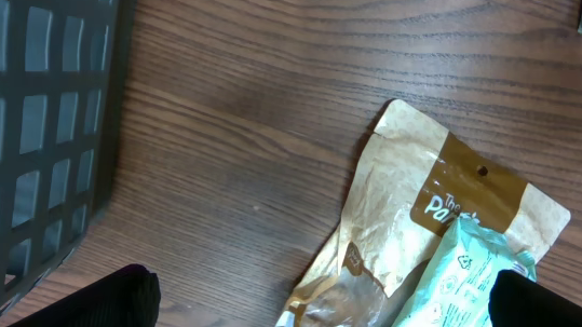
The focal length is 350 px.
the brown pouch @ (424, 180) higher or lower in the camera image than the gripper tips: Higher.
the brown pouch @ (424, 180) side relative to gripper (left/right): Right.
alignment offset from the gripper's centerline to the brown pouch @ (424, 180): Right 0.067 metres and down 0.036 metres.
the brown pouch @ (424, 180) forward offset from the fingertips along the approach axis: 0.123 metres.
